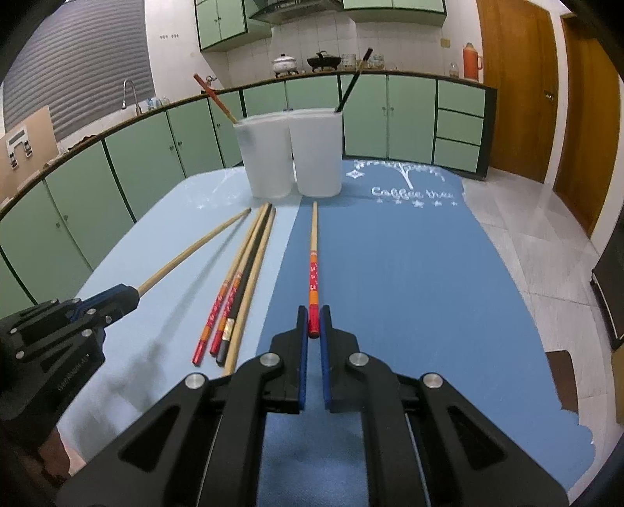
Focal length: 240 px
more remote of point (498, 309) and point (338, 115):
Point (338, 115)
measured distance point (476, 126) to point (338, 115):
1.690 metres
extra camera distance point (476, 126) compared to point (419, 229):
0.978 metres
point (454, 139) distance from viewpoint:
1.395 metres
